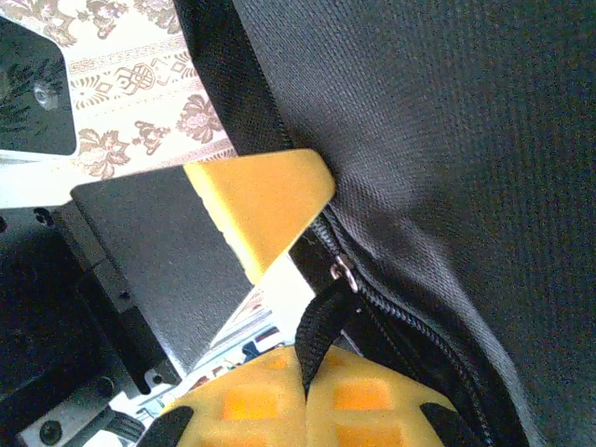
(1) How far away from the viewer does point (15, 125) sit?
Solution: 0.116 meters
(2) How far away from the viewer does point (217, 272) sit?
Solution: 0.093 meters
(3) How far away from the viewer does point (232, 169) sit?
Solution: 0.091 meters
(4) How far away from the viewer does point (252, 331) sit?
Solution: 0.735 meters
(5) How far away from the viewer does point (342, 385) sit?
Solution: 0.071 meters
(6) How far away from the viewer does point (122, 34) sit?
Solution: 0.398 meters
